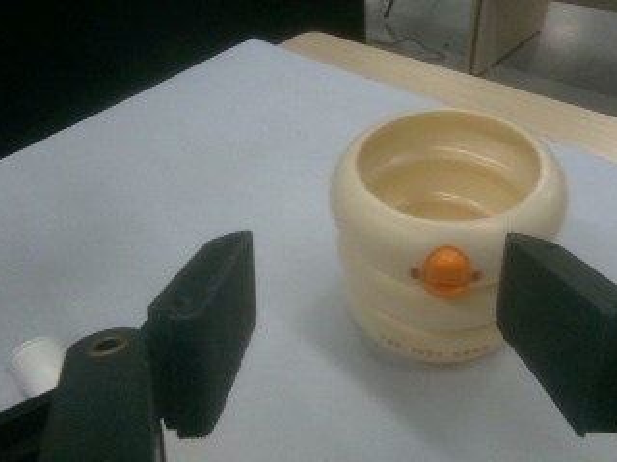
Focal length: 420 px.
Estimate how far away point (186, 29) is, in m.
0.846
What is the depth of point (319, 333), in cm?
24.4
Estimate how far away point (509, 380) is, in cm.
21.5
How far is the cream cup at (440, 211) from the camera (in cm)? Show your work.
Real size ≈ 12.6 cm
Endpoints: (378, 339), (487, 116)
Size in pixels = √((487 − 378)² + (339 − 116)²) = 248 px
Depth = focal length × real size ÷ size in pixels = 420 × 12.6 ÷ 248 = 21.3 cm
